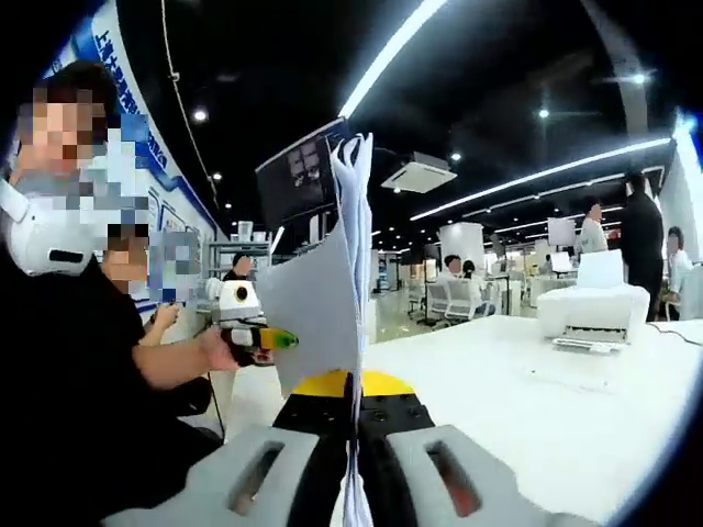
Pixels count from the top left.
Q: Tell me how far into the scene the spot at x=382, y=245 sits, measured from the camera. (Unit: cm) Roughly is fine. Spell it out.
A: Five hundred forty-four centimetres.
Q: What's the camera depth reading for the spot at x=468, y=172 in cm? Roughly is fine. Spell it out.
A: Three hundred fifty-nine centimetres.
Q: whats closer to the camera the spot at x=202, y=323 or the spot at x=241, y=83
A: The spot at x=241, y=83.
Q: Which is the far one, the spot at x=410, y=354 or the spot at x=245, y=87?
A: The spot at x=245, y=87.
